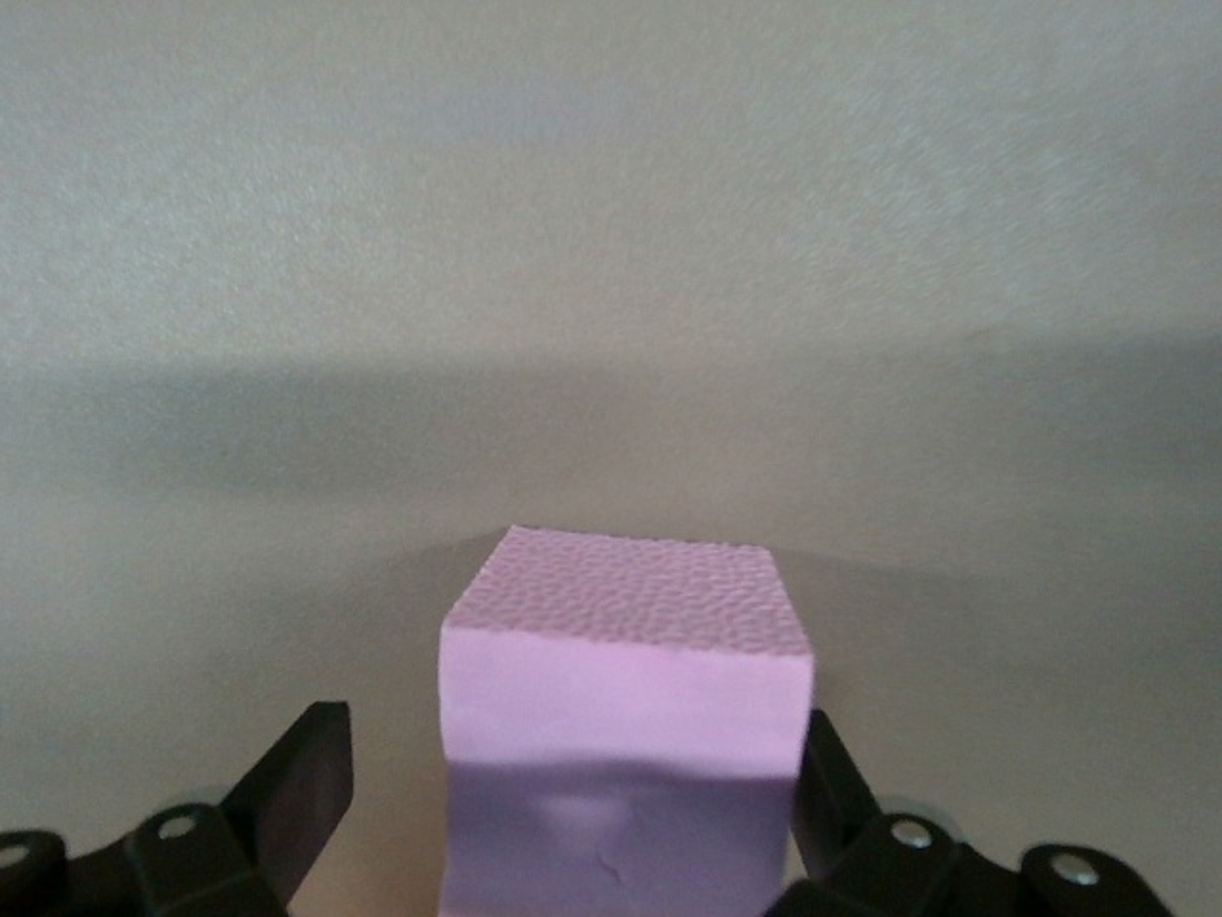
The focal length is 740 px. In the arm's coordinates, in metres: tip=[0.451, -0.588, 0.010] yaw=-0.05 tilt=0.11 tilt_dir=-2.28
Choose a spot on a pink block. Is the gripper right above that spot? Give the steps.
Pink block: pixel (631, 677)
Where the gripper would land: (570, 746)
Gap right in the image: about 0.016 m
Gap up in the image: about 0.035 m
Image right, in the arm's axes = (cos(yaw), sin(yaw)) = (cos(-0.05), sin(-0.05)) = (0.999, -0.050)
Image up, in the arm's axes = (-sin(yaw), cos(yaw)) = (0.050, 0.999)
Move = gap right * image right + gap up * image up = 0.016 * (0.999, -0.050) + 0.035 * (0.050, 0.999) = (0.018, 0.034) m
Goal = tip + move = (0.451, -0.588) + (0.018, 0.034) = (0.469, -0.554) m
Distance to move = sqrt(0.018^2 + 0.034^2) = 0.038 m
Lined up (within 0.02 m)? 0.038 >= 0.02, so no
